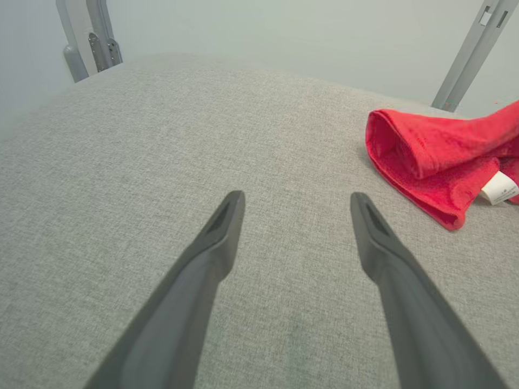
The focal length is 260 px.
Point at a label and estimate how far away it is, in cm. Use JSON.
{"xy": [499, 189], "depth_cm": 22.7}
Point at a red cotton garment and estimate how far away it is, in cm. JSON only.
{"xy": [437, 155], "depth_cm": 22.6}
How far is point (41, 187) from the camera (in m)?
0.204
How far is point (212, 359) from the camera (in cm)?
14.5
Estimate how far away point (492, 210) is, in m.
0.238
